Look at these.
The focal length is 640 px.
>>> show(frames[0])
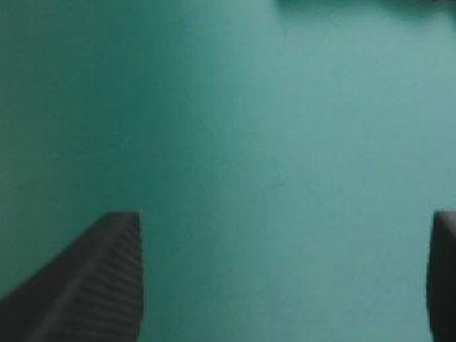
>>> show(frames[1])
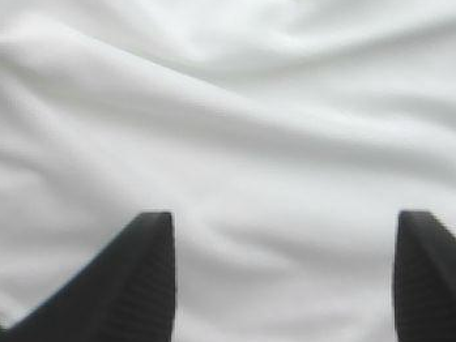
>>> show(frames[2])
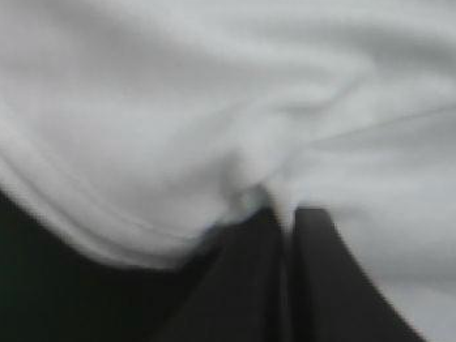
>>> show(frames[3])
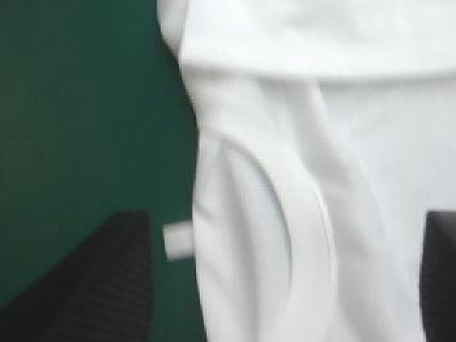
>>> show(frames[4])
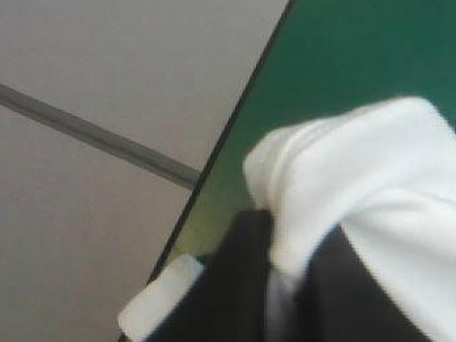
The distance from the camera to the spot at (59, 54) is 0.314 m.
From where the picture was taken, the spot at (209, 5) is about 0.299 m away.
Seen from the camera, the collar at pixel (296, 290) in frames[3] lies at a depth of 0.332 m.
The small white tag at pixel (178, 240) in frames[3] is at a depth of 0.351 m.
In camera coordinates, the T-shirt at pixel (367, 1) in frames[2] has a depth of 0.122 m.
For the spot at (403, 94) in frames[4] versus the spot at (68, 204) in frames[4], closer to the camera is the spot at (403, 94) in frames[4].
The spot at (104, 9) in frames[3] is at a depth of 0.415 m.
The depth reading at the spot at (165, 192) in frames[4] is 0.287 m.
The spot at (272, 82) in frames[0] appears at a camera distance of 0.417 m.
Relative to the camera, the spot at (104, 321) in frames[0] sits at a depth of 0.103 m.
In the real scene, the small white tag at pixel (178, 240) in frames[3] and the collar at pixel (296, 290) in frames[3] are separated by 0.067 m, point to point.
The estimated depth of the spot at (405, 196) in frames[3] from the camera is 0.335 m.
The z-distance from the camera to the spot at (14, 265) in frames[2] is 0.118 m.
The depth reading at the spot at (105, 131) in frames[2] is 0.119 m.
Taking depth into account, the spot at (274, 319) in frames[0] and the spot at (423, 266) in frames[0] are 0.084 m apart.
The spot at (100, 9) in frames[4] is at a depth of 0.313 m.
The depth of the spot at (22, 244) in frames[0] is 0.364 m.
